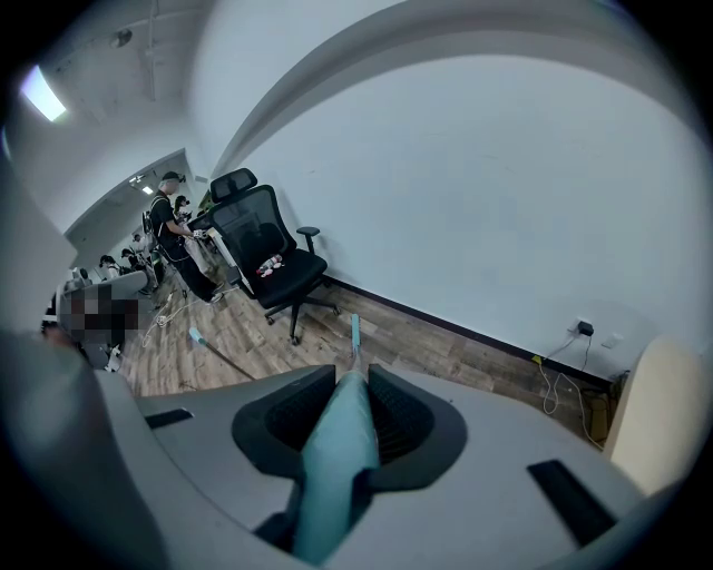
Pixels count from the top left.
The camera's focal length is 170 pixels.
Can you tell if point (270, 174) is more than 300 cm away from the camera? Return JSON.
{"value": false}
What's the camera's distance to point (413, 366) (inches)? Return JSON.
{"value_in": 35.0}
